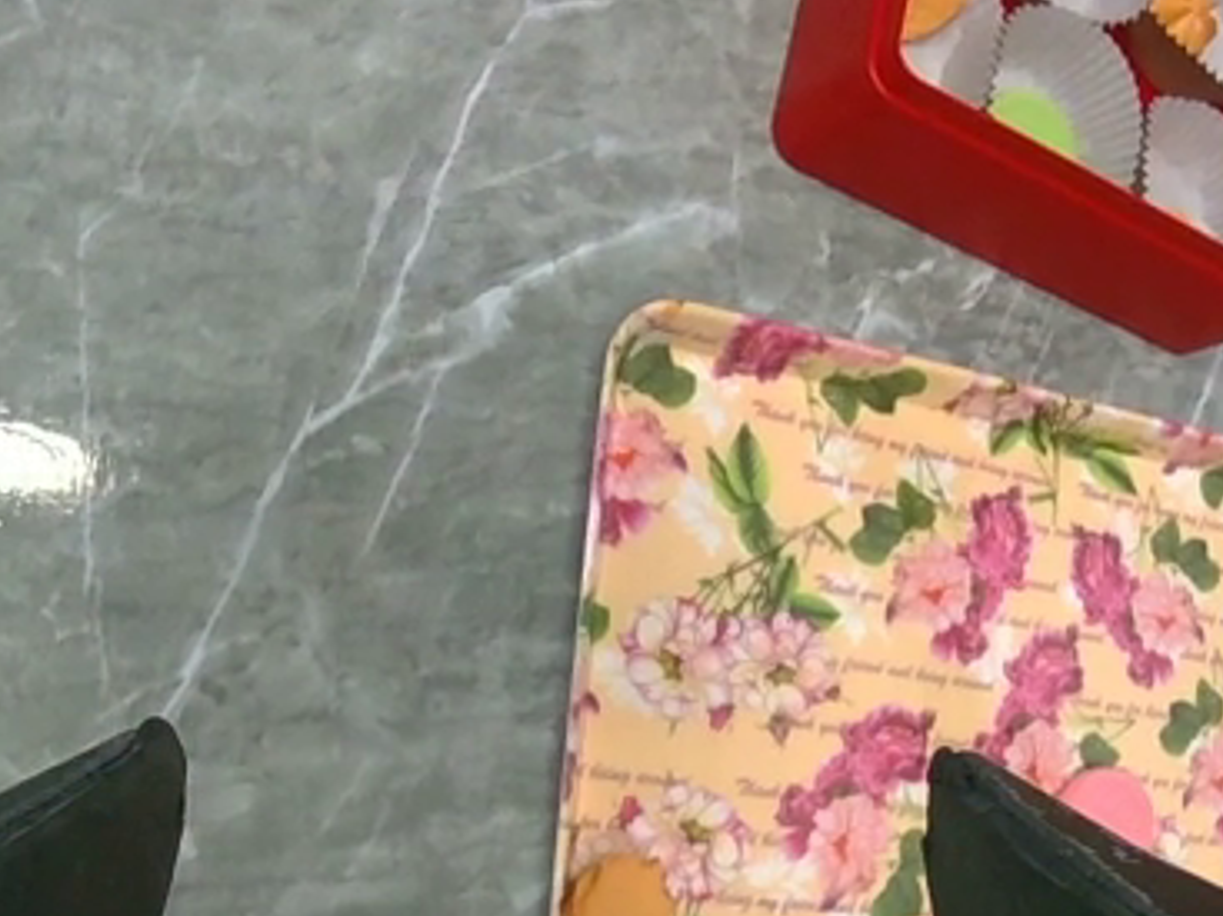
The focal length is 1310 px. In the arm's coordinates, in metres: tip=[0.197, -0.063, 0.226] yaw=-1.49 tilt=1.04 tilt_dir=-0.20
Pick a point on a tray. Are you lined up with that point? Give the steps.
Tray: pixel (861, 557)
Going straight down, the gripper lands at: (233, 745)
Gap right in the picture ≈ 0.195 m
Gap up in the picture ≈ 0.062 m
Picture right, in the arm's axes = (cos(yaw), sin(yaw)) = (cos(-1.49), sin(-1.49)) = (0.081, -0.997)
Picture up, in the arm's axes = (-sin(yaw), cos(yaw)) = (0.997, 0.081)
Move = gap right × picture right + gap up × picture up = 0.195 × (0.081, -0.997) + 0.062 × (0.997, 0.081) = (0.078, -0.189) m
Target = tip + move = (0.197, -0.063) + (0.078, -0.189) = (0.275, -0.252) m
Distance to move = √(0.078² + (-0.189)²) = 0.204 m
Lined up (within 0.02 m)? 0.204 ≥ 0.02, so no
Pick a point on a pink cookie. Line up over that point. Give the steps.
Pink cookie: pixel (1114, 797)
Going straight down, the gripper lands at: (233, 745)
Gap right in the picture ≈ 0.300 m
Gap up in the picture ≈ -0.016 m
Picture right, in the arm's axes = (cos(yaw), sin(yaw)) = (cos(-1.49), sin(-1.49)) = (0.081, -0.997)
Picture up, in the arm's axes = (-sin(yaw), cos(yaw)) = (0.997, 0.081)
Move = gap right × picture right + gap up × picture up = 0.300 × (0.081, -0.997) + (-0.016) × (0.997, 0.081) = (0.008, -0.300) m
Target = tip + move = (0.197, -0.063) + (0.008, -0.300) = (0.205, -0.363) m
Distance to move = √(0.008² + (-0.300)²) = 0.300 m
Lined up before moving (within 0.02 m)? 0.300 ≥ 0.02, so no
